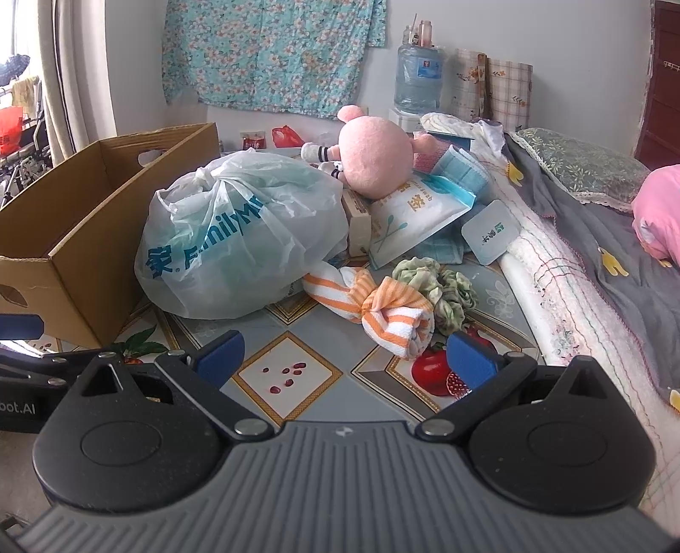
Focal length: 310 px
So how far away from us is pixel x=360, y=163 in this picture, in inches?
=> Its depth is about 13.0 in.
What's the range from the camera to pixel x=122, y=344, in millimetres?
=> Close to 238 mm.
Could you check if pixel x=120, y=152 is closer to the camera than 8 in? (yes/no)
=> No
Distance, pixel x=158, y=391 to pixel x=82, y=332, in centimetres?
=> Around 22.7 cm, point to point.
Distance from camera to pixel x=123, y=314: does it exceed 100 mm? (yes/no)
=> Yes
